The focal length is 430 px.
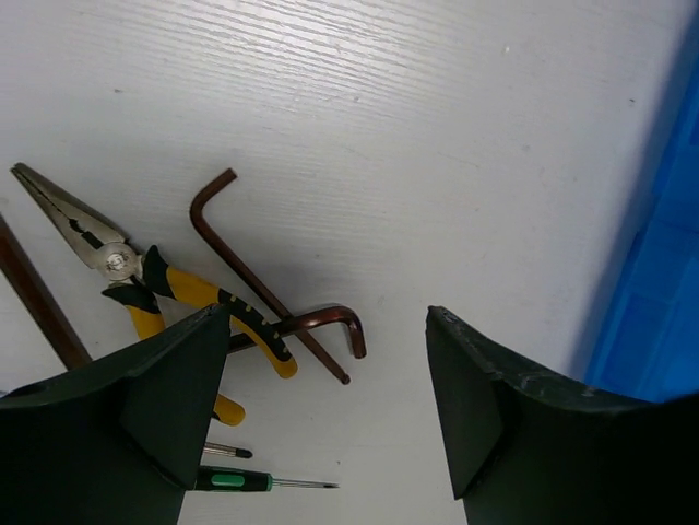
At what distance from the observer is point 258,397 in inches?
10.39

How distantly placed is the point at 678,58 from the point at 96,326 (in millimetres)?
359

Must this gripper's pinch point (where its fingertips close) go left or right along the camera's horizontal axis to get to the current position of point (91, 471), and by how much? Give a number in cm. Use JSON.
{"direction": "left", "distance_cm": 3.6}

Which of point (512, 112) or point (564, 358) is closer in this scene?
point (512, 112)

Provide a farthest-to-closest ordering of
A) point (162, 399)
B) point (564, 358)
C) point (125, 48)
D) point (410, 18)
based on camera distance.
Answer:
point (564, 358), point (410, 18), point (125, 48), point (162, 399)

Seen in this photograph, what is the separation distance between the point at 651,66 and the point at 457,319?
0.23m

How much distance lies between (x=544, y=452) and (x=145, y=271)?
0.19 m

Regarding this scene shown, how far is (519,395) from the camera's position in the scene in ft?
0.24

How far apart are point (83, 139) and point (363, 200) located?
138 millimetres

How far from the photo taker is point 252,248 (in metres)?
0.23

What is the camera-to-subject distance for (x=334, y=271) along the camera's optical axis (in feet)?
0.81

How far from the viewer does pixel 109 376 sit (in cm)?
8.4

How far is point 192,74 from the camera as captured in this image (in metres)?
0.20

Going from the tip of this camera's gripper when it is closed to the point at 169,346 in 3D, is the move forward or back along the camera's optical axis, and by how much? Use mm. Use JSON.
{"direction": "back", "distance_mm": 47}

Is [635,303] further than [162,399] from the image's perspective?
Yes

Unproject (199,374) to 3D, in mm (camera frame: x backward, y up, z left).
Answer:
(-120, -30, 40)

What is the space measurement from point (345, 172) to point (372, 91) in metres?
0.04

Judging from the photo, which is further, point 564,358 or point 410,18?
point 564,358

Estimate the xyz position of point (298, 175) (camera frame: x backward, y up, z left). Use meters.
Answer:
(-0.223, 0.047, 0.022)

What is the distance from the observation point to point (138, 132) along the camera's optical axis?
0.655 ft

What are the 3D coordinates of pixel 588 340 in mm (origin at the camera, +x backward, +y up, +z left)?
(-306, -53, -178)

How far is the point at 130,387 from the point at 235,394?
7.36 inches

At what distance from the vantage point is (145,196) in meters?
0.21

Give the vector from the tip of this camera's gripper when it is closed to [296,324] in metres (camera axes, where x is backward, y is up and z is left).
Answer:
(-0.096, -0.016, 0.020)

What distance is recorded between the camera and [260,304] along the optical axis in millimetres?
243

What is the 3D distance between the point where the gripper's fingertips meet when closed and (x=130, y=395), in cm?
7.6

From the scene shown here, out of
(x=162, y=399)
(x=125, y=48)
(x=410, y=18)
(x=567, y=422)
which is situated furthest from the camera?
(x=410, y=18)
